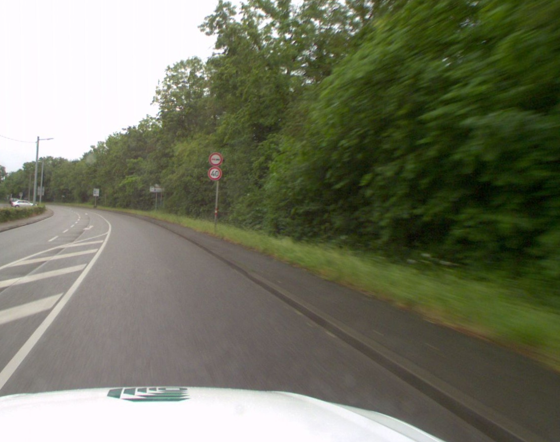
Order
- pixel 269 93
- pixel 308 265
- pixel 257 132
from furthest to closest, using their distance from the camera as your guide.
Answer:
pixel 257 132 → pixel 269 93 → pixel 308 265

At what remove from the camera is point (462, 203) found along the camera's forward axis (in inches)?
393

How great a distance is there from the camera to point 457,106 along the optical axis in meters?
9.73

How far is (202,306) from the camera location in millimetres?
7245

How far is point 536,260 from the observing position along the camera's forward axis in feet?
29.2

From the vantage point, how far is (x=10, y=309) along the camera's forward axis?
635 centimetres

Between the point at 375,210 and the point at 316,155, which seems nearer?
the point at 375,210

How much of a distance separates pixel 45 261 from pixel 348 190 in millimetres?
8387

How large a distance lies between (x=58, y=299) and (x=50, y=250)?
27.0 feet

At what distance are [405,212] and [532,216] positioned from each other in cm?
213

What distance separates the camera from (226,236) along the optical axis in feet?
63.0

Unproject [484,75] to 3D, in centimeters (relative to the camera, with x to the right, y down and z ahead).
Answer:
(275, -208, 804)

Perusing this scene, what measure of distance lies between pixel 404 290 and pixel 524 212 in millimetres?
2631

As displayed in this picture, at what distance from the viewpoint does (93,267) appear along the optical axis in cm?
1102

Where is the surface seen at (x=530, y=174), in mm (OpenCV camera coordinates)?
(3303, -660, 8099)

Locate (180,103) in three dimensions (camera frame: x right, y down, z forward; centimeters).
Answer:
(-966, -1118, 4582)

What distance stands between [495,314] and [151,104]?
49421 mm

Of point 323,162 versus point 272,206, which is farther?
point 272,206

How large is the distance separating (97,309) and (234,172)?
1948 centimetres

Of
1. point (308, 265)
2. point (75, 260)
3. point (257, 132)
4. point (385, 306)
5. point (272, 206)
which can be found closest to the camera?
point (385, 306)

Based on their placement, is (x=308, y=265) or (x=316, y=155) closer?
(x=308, y=265)

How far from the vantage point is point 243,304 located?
295 inches

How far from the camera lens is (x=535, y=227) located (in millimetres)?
8816
